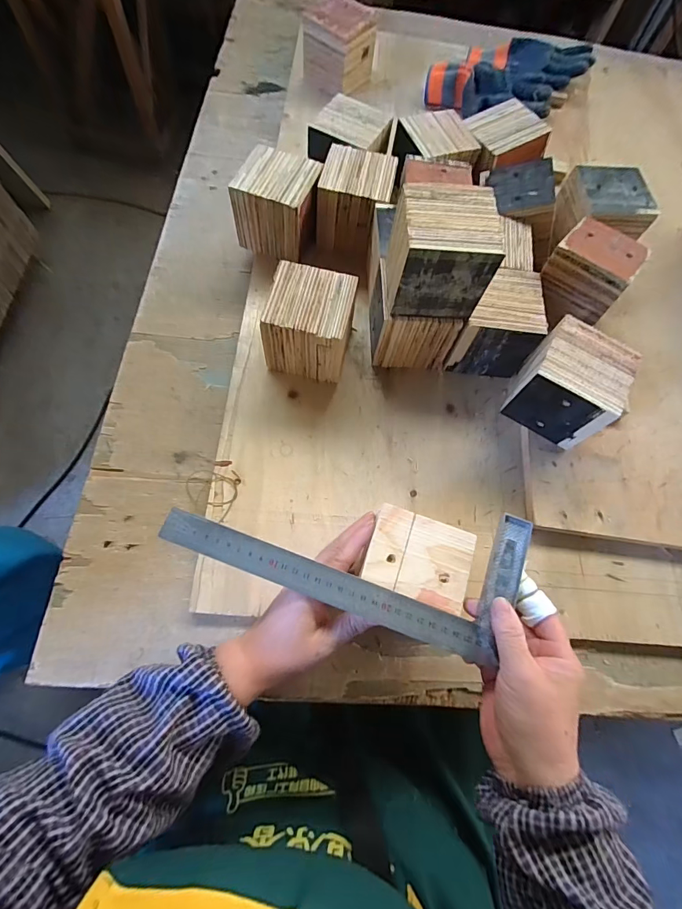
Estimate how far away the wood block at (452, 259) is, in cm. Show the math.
Edges: (444, 184), (444, 318)
True size ≈ 13.9 cm
Apparent size = 318 - 184 = 134 px
Focal length ≈ 400 px
Depth = focal length × true size / apparent size = 400 × 13.9 / 134 = 41.5 cm
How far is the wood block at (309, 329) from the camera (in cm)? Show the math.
Edges: (317, 267), (293, 375)
True size ≈ 13.5 cm
Apparent size = √((317 - 293)² + (375 - 267)²) = 111 px
Depth = focal length × true size / apparent size = 400 × 13.5 / 111 = 48.6 cm
